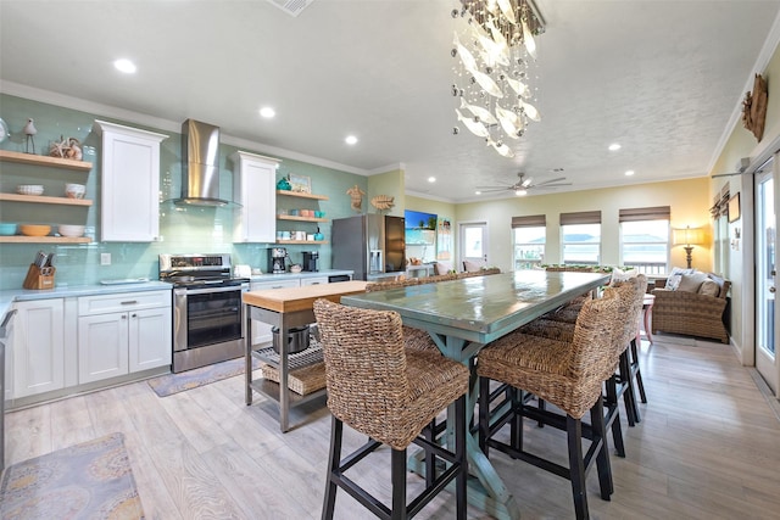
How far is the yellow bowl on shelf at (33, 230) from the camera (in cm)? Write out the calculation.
Edges: (20, 230), (51, 230)
Physical span: about 27.2 cm
Span in pixels = 51 - 20 = 31 px
Focal length: about 320 px
Distance from the camera = focal length * physical span / span in pixels = 320 * 27.2 / 31 = 280.8 cm
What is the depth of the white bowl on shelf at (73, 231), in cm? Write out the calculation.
Edges: (57, 230), (84, 231)
Physical span: about 25.1 cm
Span in pixels = sqrt((84 - 57)^2 + (231 - 230)^2) = 27 px
Distance from the camera = focal length * physical span / span in pixels = 320 * 25.1 / 27 = 297.5 cm
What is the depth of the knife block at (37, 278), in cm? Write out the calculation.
Edges: (23, 282), (54, 282)
Physical span: about 27.6 cm
Span in pixels = 54 - 23 = 31 px
Distance from the camera = focal length * physical span / span in pixels = 320 * 27.6 / 31 = 284.9 cm
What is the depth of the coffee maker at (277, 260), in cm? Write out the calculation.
Edges: (277, 246), (277, 273)
Physical span: about 38.2 cm
Span in pixels = 273 - 246 = 27 px
Distance from the camera = focal length * physical span / span in pixels = 320 * 38.2 / 27 = 452.7 cm
